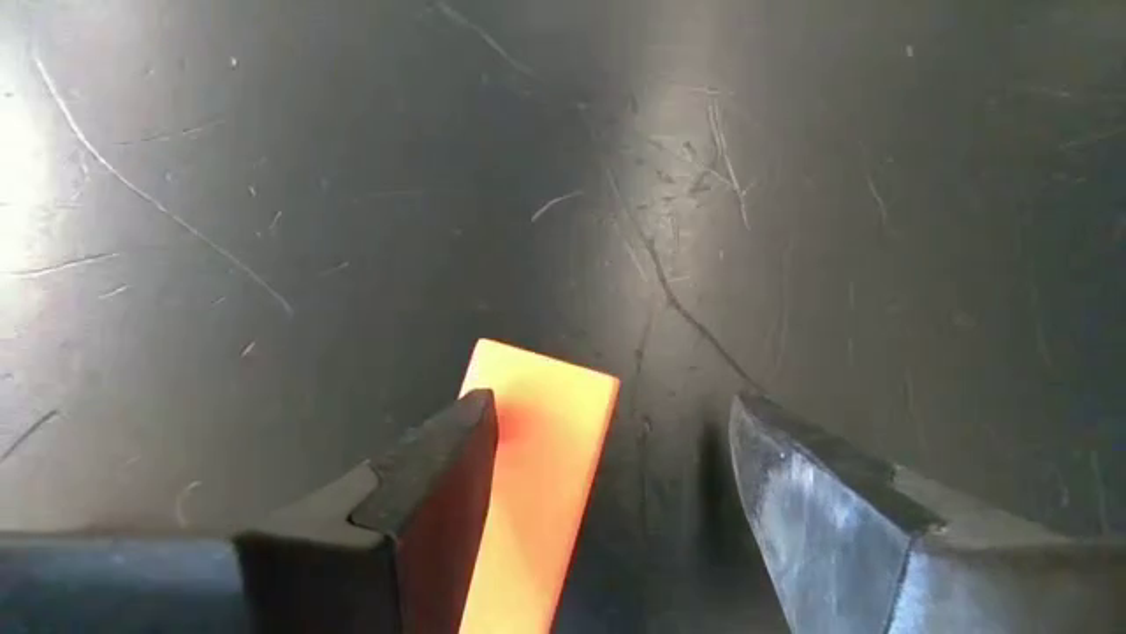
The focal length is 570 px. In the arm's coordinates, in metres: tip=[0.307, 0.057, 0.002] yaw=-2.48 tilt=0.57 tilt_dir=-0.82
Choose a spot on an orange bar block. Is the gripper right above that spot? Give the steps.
Orange bar block: pixel (526, 476)
Where the gripper would land: (619, 421)
Gap right in the image ~ -0.017 m
Gap up in the image ~ -0.009 m
Image right, in the arm's axes = (cos(yaw), sin(yaw)) = (cos(-2.48), sin(-2.48)) = (-0.789, -0.614)
Image up, in the arm's axes = (-sin(yaw), cos(yaw)) = (0.614, -0.789)
Move = gap right * image right + gap up * image up = -0.017 * (-0.789, -0.614) + (-0.009) * (0.614, -0.789) = (0.008, 0.018) m
Target = tip + move = (0.307, 0.057) + (0.008, 0.018) = (0.315, 0.075) m
Length of the move = sqrt(0.008**2 + 0.018**2) = 0.01970 m
Lined up (within 0.02 m)? 0.01970 < 0.02, so yes
